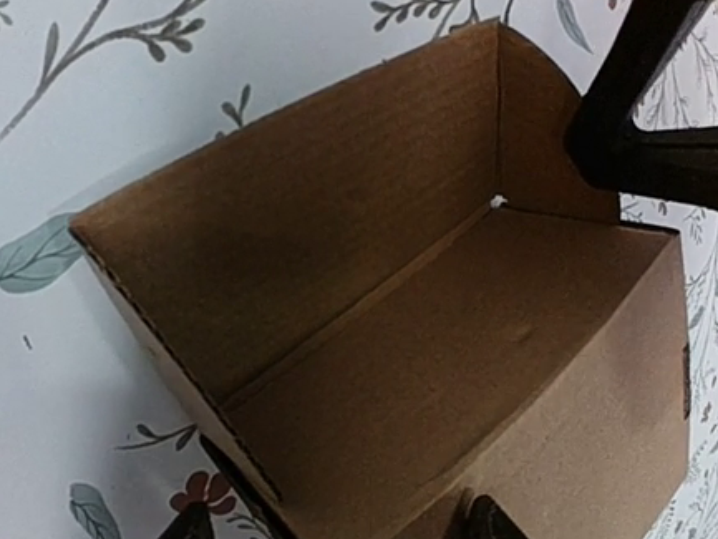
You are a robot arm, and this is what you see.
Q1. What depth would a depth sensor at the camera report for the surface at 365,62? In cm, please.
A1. I'd say 13 cm.

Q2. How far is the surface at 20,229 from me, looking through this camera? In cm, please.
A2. Close to 10 cm.

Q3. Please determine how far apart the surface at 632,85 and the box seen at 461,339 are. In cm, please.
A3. Best guess: 6 cm.

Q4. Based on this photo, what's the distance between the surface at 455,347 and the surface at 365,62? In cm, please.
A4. roughly 7 cm

